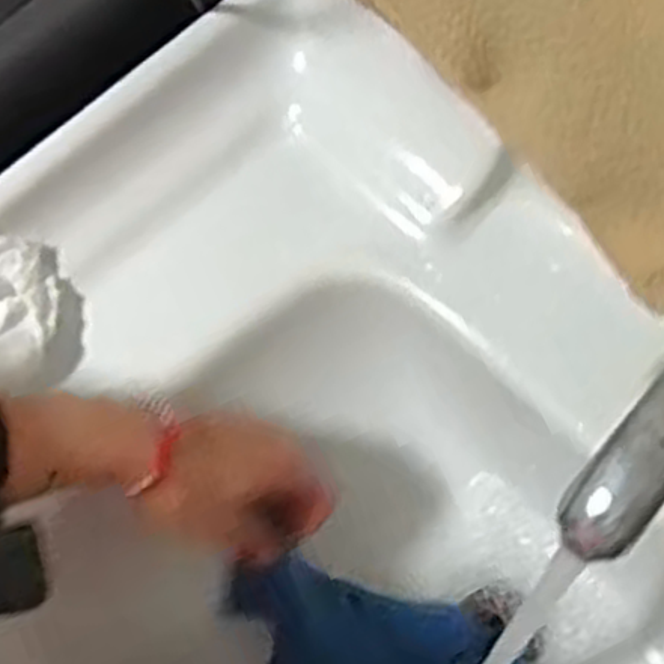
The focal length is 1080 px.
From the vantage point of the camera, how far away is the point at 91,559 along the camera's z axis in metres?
0.649

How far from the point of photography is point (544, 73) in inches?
14.49

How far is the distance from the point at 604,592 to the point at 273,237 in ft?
0.954

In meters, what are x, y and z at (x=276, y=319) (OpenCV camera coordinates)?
(-0.031, -0.008, 0.640)

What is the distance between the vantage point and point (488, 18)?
378mm

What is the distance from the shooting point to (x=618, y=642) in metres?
0.648

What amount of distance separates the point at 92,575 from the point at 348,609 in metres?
0.149

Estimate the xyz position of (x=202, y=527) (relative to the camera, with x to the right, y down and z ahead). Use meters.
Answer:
(-0.062, 0.094, 0.546)

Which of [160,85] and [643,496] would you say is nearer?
[643,496]

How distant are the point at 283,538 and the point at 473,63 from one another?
0.288 metres

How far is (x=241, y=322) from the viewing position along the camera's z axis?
2.108 feet

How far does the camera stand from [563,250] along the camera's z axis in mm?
626

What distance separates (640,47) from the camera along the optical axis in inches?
12.47

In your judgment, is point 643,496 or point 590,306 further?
point 590,306

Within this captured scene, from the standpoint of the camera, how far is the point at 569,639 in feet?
2.144

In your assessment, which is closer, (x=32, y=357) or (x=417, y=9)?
(x=417, y=9)

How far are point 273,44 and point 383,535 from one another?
306 mm

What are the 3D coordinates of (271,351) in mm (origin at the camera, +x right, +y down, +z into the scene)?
(-34, 10, 643)

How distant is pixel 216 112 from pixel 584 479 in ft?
1.040

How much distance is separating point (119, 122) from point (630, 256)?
1.081 feet

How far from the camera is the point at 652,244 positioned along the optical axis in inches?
15.94
